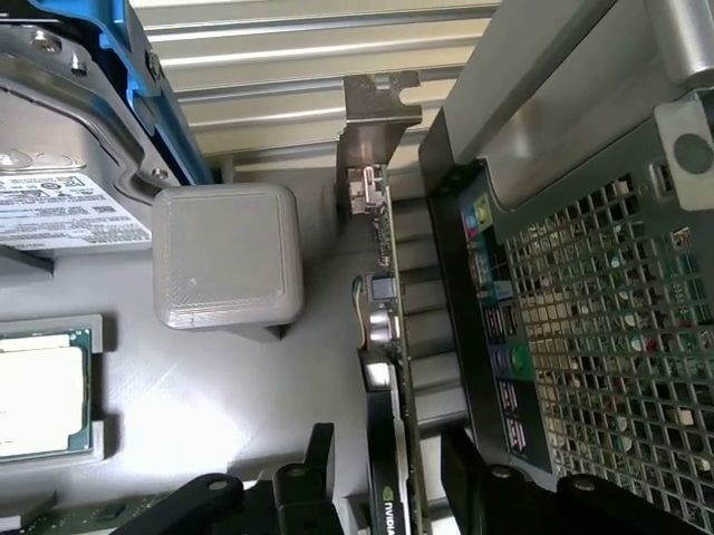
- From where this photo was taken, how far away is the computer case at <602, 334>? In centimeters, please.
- 13.4 cm
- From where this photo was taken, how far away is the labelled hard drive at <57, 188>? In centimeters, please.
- 13.4 cm
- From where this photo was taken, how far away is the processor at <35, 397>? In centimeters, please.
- 18.9 cm
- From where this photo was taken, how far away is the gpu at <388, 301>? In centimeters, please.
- 14.4 cm
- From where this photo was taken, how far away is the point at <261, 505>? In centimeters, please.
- 9.3 cm
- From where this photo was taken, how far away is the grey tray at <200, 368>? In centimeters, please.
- 21.3 cm
